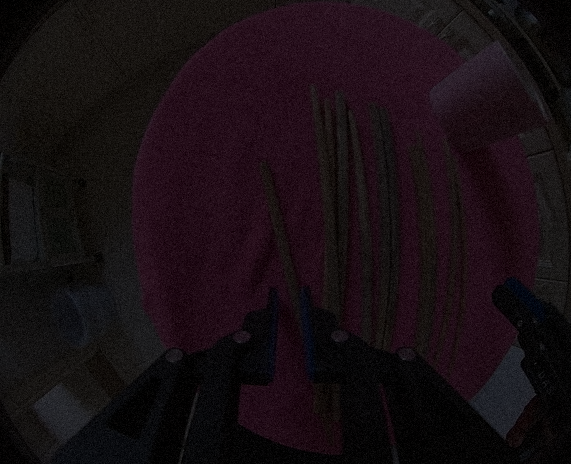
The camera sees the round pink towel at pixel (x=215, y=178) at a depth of 127 mm.
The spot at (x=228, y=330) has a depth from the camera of 127 mm.
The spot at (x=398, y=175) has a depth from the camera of 144 mm.
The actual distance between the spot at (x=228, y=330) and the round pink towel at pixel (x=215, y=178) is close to 96 mm.
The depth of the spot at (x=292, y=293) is 130 mm.
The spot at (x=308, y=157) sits 135 mm from the camera.
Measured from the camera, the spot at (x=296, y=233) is 133 mm away.
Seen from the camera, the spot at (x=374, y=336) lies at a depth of 141 mm.
